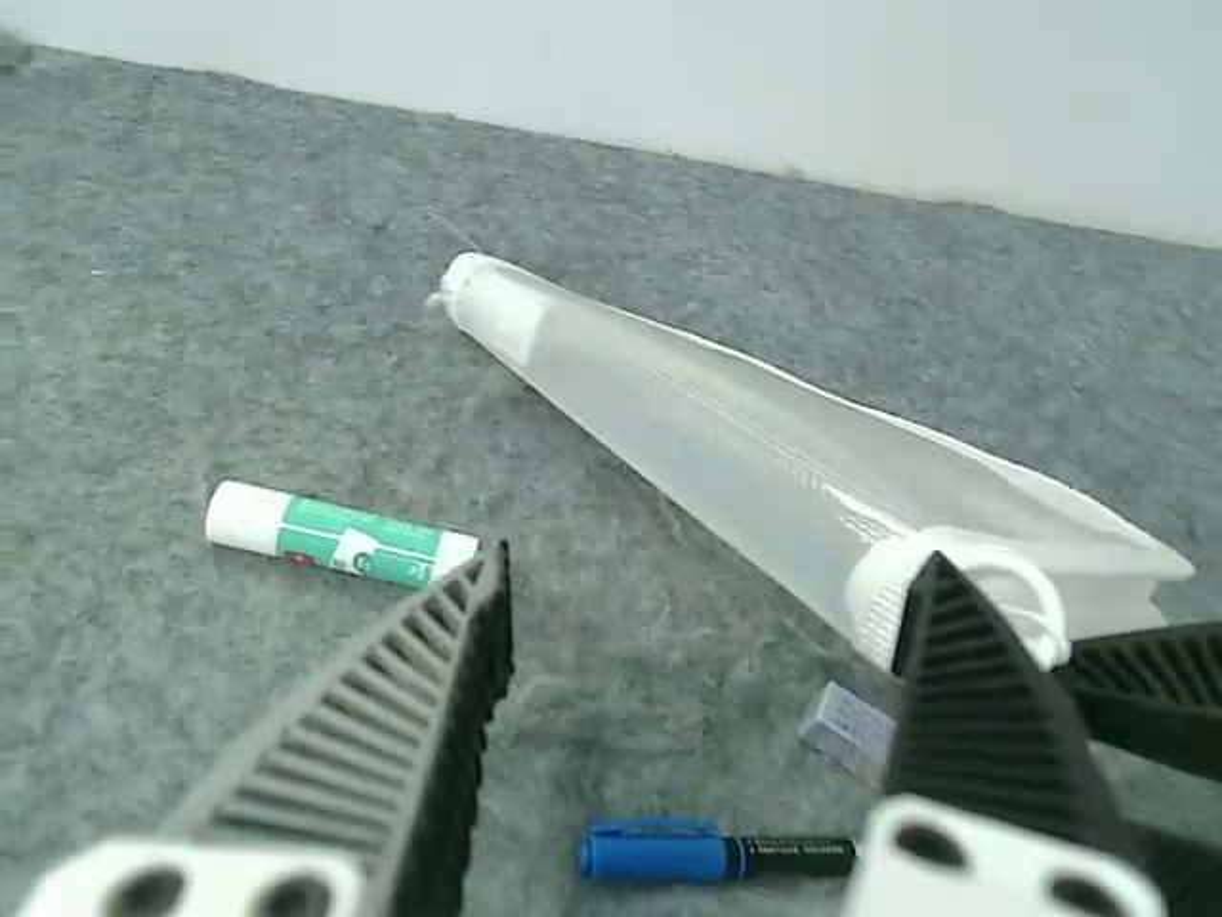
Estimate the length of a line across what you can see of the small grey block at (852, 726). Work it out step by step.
True span ≈ 2.1 cm
Edges: (832, 760), (867, 703)
Apparent span = √((867 − 832)² + (760 − 703)²) = 67 px
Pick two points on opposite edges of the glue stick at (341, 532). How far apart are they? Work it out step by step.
True span ≈ 2.0 cm
Edges: (334, 567), (347, 507)
Apparent span = √((347 − 334)² + (567 − 507)²) = 61 px
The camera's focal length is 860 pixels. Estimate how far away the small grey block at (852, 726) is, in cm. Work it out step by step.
Distance = focal length × true span / apparent span = 860 × 2.1 / 67 = 27.0 cm
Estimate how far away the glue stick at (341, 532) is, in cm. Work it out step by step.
Distance = focal length × true span / apparent span = 860 × 2.0 / 61 = 28.2 cm
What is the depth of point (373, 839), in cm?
8.1
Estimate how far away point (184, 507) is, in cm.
28.5
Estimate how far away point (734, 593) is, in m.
0.308
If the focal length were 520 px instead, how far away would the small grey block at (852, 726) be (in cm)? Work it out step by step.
Distance = focal length × true span / apparent span = 520 × 2.1 / 67 = 16.3 cm
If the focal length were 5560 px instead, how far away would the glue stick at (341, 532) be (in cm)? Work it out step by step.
Distance = focal length × true span / apparent span = 5560 × 2.0 / 61 = 182.3 cm
